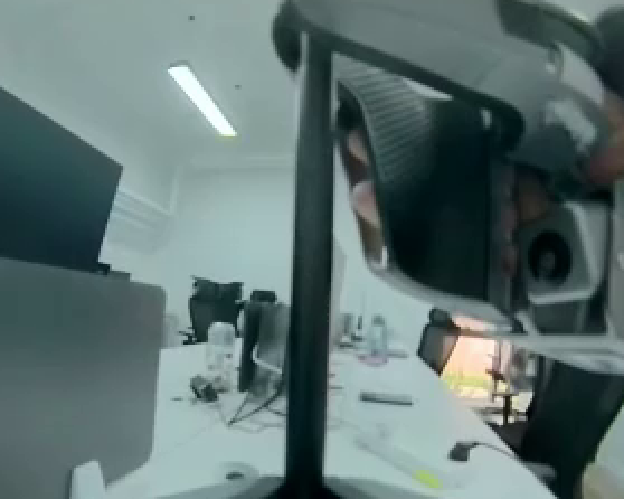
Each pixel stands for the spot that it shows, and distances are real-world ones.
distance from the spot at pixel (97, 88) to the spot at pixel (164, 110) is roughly 3.0 ft
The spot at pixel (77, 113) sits 10.2 ft from the camera.
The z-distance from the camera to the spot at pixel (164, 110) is 13.5 ft.
